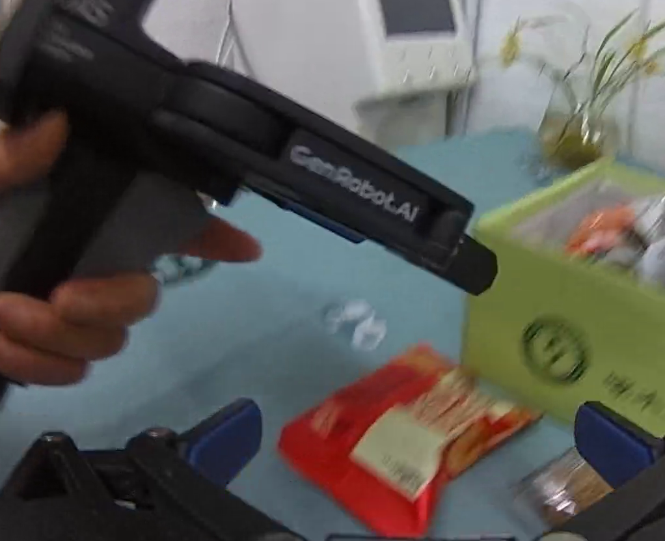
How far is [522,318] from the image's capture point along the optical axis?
0.693 ft

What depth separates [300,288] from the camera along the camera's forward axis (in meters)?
0.327

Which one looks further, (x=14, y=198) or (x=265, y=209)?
(x=265, y=209)

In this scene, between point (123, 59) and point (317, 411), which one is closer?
point (123, 59)

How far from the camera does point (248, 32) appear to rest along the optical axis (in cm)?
85.2

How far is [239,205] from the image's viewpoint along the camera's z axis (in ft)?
1.525

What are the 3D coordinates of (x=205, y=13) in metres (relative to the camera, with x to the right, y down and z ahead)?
(-0.298, -0.554, 0.934)

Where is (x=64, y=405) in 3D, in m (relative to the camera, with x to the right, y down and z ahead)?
(-0.154, 0.072, 0.236)

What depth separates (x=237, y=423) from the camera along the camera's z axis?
109mm

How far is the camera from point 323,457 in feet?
0.576

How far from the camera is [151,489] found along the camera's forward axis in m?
0.074

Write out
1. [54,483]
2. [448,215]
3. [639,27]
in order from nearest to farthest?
1. [54,483]
2. [448,215]
3. [639,27]

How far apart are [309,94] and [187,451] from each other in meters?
0.757

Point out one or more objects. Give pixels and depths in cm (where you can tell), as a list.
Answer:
- green box (634,374): 17.4 cm
- red packet (400,459): 16.2 cm
- small clear packet (570,489)

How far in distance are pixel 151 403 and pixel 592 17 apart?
0.720m

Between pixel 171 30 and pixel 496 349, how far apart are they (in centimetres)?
97.7

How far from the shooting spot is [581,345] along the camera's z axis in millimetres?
191

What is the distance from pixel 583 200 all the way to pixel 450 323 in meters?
0.116
